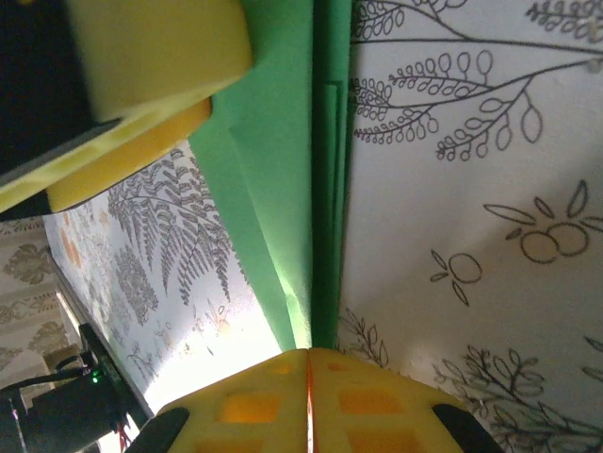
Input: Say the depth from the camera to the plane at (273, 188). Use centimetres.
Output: Roughly 9 centimeters.
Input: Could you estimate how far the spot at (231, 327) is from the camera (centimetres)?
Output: Roughly 14 centimeters.
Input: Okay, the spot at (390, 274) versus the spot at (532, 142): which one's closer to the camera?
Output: The spot at (532, 142).
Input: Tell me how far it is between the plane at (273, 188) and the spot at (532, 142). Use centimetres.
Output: Roughly 6 centimeters.
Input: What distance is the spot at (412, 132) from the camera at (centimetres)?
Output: Roughly 7 centimeters.
